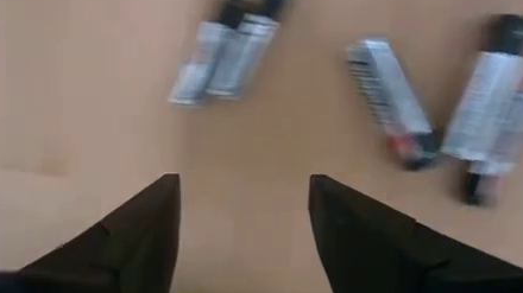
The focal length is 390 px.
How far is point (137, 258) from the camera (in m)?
0.062
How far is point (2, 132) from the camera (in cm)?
15.3
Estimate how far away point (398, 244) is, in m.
0.065
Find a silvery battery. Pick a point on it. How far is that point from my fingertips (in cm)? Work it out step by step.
Where the fingertips would meet: at (254, 190), depth: about 11.0 cm
Silvery battery: at (377, 71), depth: about 12.7 cm
Forward = object depth - fingertip depth = 12.7 - 11.0 = 1.7 cm
Right of the fingertips: about 4.2 cm
Down from the fingertips: about -3.6 cm
Straight-line distance = sqrt(forward^2 + right^2 + down^2) = sqrt(1.7^2 + 4.2^2 + (-3.6)^2) = 5.8 cm
